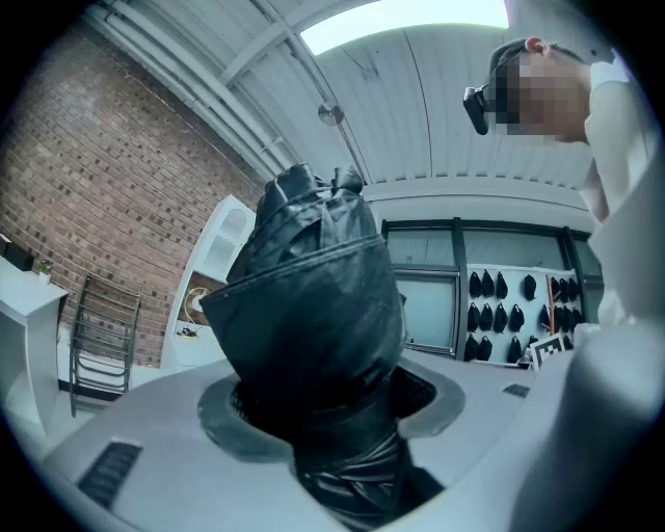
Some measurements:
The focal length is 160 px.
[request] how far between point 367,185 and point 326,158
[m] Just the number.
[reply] 0.62
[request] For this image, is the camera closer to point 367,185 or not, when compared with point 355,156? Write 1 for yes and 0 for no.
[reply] 0
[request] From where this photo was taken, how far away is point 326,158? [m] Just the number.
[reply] 1.65
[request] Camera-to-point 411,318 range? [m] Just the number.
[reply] 1.47
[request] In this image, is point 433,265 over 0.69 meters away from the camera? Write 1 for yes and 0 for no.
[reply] 1
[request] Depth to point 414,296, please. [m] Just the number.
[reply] 1.55
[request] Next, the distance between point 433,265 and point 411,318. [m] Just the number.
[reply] 0.60
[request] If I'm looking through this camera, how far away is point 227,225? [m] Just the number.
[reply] 1.08
